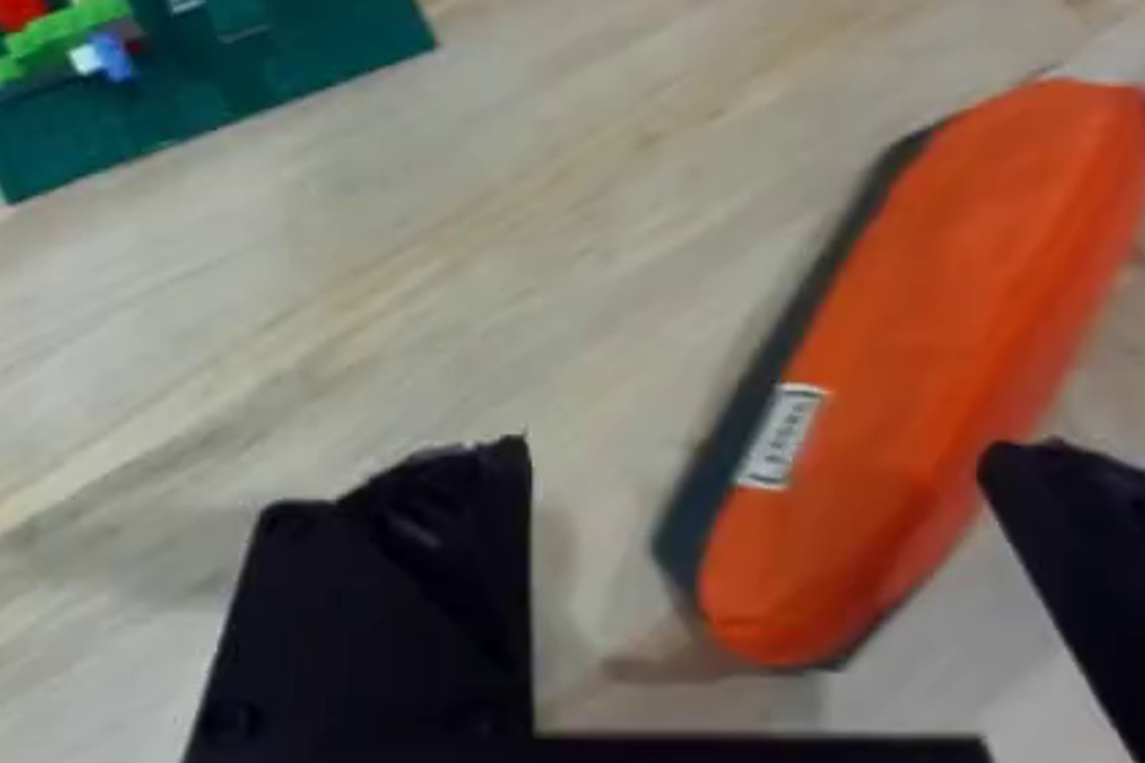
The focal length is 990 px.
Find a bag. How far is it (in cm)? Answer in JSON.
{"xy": [951, 354], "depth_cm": 27.1}
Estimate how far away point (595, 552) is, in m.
0.337
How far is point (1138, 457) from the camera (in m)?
0.381
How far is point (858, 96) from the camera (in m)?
0.397
